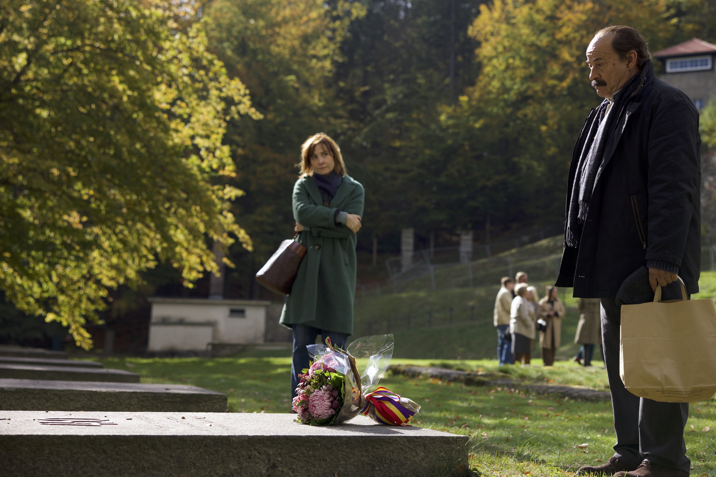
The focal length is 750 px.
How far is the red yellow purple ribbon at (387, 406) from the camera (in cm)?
423.8
